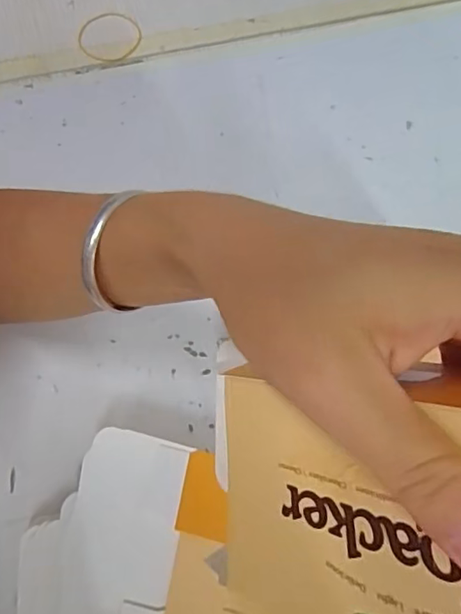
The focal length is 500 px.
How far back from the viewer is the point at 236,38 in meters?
0.444

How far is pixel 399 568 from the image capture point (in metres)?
0.149

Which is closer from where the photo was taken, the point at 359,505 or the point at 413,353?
the point at 413,353

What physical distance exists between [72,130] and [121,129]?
0.041m

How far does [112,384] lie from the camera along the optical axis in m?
0.324

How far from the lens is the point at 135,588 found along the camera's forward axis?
0.265m

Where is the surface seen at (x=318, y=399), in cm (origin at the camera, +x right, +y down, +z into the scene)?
(1.9, 2.0, 12.9)

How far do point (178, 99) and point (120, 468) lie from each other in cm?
29.6

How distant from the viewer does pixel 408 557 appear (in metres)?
0.146

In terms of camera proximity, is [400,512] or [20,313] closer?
[400,512]

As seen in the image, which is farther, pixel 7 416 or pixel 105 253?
pixel 7 416

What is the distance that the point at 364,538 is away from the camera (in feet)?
0.511

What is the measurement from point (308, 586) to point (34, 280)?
162mm

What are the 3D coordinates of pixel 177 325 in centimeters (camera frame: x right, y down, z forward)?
(-3.8, 0.9, 34.4)

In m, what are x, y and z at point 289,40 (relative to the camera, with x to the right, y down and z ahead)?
(0.055, -0.258, 0.456)

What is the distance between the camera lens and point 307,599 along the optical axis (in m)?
0.171

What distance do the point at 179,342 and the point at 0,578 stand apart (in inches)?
6.29

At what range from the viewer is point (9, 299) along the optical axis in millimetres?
254

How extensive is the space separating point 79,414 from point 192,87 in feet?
0.930

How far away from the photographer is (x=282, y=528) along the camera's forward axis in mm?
177

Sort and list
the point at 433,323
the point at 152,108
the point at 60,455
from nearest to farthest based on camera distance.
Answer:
the point at 433,323 → the point at 60,455 → the point at 152,108

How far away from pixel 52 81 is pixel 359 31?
0.998 feet

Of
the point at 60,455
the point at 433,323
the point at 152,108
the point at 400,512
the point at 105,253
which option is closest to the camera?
the point at 433,323
